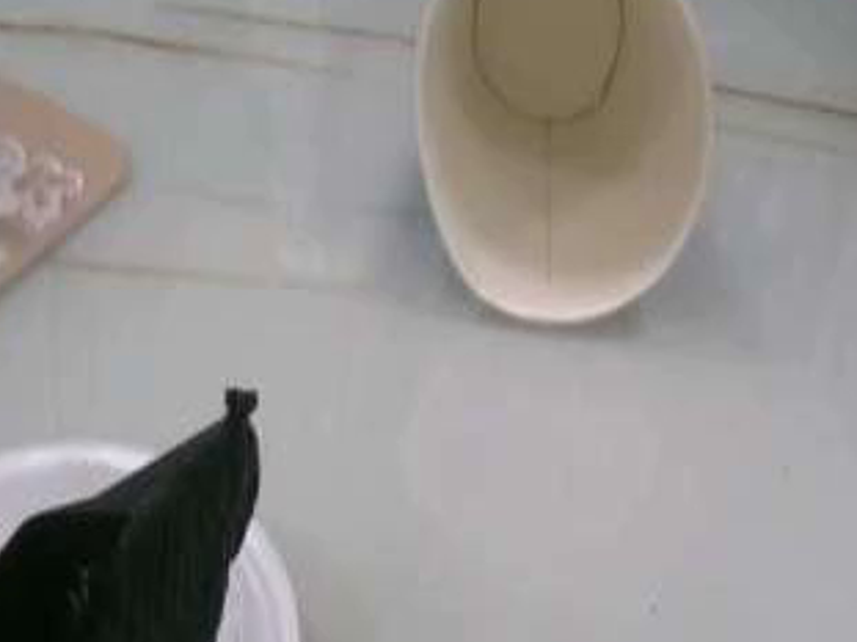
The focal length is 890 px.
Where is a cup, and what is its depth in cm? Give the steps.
Position in the image: (535, 174)
Endpoints: (417, 117), (709, 117)
Apparent span = 709 − 417 = 292 px
Physical span ≈ 8.7 cm
Depth = focal length × physical span ÷ apparent span = 890 × 8.7 ÷ 292 = 26.5 cm
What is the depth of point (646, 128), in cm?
27.5
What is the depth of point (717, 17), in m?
0.470
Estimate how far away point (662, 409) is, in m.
0.276
